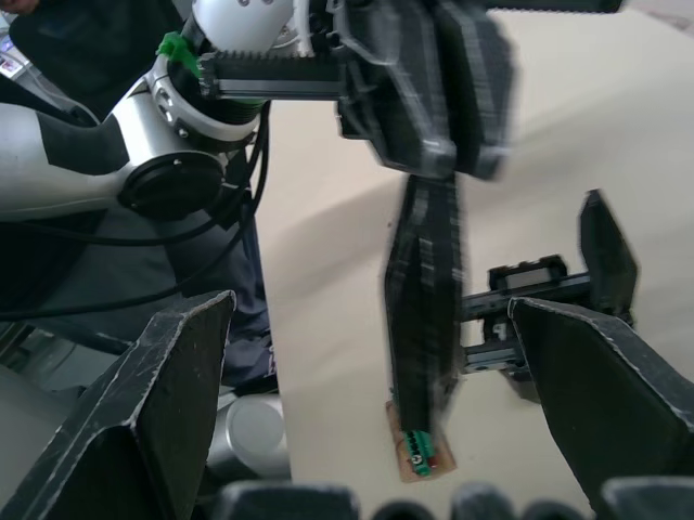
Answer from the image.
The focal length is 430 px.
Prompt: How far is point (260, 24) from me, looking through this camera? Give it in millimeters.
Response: 217mm

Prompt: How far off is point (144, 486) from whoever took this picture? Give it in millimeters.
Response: 62mm

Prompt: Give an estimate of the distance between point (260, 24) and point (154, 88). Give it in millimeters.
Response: 82mm

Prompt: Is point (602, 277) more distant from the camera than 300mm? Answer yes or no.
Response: No

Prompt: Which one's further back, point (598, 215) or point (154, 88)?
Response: Point (154, 88)

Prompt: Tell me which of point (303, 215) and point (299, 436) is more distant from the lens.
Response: Point (303, 215)

